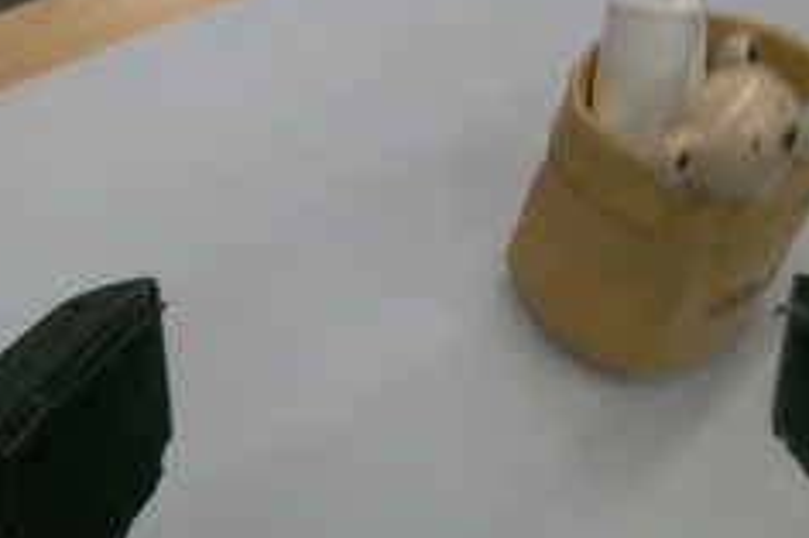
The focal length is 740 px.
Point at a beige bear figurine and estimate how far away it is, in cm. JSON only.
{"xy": [728, 135], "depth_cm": 14.9}
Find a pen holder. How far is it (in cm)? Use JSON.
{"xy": [642, 262], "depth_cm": 18.8}
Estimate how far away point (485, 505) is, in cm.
19.9
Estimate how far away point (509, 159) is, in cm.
28.7
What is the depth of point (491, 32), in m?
0.34
